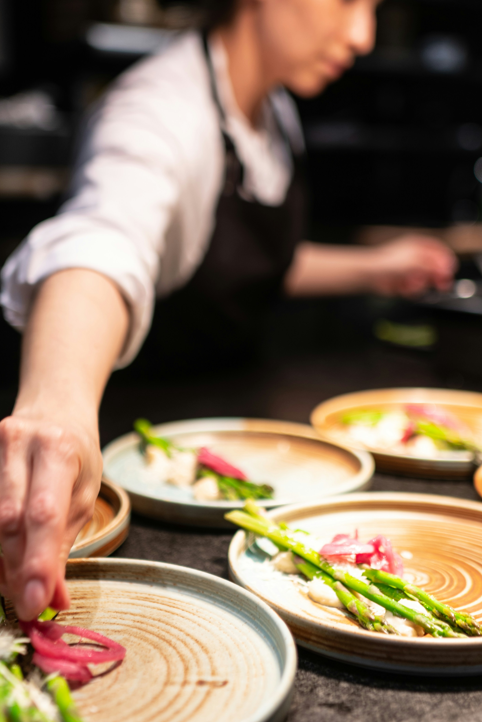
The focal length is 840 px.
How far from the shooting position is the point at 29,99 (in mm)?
3866

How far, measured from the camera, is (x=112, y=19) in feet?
12.9

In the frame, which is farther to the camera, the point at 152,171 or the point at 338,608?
the point at 152,171

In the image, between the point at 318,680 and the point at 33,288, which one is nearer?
the point at 318,680

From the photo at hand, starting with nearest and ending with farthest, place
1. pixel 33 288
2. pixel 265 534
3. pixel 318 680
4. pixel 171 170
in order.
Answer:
pixel 318 680, pixel 265 534, pixel 33 288, pixel 171 170

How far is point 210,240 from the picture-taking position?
1.93 m

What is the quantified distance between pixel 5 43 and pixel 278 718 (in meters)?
4.30

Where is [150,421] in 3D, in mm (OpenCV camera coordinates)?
(-152, 101, 1413)

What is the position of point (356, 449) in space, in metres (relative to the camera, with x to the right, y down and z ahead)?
(0.16, 0.12, 1.17)

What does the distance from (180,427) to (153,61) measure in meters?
0.93

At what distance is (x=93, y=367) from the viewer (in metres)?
0.92

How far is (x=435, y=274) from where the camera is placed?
206cm

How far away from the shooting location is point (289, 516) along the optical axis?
942 millimetres

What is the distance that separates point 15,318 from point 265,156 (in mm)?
1095

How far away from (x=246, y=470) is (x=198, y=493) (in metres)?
0.14

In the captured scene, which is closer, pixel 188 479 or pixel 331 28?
pixel 188 479

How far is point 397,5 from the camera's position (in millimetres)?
5099

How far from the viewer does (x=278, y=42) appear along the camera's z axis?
183 cm

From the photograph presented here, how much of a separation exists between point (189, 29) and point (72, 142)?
6.01ft

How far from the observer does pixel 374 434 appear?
1292 mm

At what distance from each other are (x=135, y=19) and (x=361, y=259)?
239 centimetres

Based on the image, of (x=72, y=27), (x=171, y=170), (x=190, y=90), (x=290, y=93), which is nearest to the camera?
(x=171, y=170)

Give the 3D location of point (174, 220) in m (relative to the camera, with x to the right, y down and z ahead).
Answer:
(-0.14, -0.30, 1.78)
